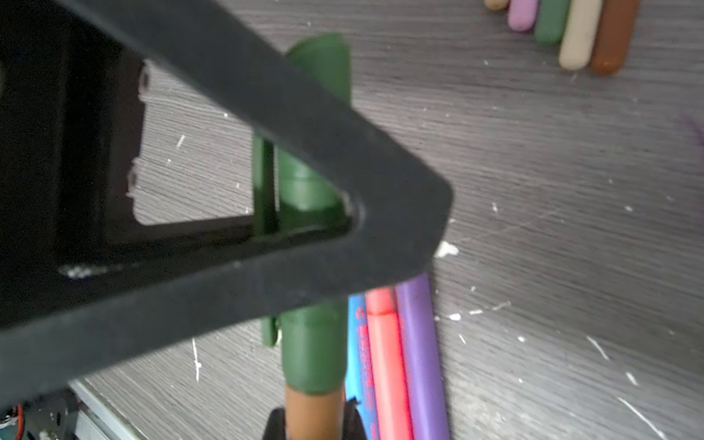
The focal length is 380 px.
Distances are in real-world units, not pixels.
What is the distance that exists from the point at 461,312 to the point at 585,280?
0.158 feet

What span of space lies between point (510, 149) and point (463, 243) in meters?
0.04

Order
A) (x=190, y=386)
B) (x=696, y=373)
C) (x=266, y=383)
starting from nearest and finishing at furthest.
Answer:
(x=696, y=373) < (x=266, y=383) < (x=190, y=386)

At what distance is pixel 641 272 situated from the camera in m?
0.15

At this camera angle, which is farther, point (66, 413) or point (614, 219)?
point (66, 413)

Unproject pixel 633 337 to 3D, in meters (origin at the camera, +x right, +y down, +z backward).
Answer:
(0.102, 0.040, -0.151)

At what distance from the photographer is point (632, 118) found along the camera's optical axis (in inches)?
5.95

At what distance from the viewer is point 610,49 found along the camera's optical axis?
0.478 feet

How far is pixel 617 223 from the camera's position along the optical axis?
0.15 meters

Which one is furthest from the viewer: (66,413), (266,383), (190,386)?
(66,413)

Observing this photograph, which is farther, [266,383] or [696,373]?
[266,383]

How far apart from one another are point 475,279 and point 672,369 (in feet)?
0.23

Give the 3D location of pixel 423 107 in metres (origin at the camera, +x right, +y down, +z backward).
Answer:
(0.032, -0.050, -0.182)

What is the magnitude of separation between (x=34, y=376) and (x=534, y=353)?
16.7cm

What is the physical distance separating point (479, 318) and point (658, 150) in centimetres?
8.7

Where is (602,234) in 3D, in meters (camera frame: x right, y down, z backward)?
(0.094, 0.005, -0.155)

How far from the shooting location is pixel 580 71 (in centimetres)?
15.8

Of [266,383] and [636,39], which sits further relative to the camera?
[266,383]

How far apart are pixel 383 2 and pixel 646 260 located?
15.2cm

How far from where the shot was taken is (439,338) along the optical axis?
178 millimetres

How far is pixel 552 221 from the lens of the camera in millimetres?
161

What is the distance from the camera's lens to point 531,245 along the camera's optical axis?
0.16 m

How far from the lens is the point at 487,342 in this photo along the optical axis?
170 mm
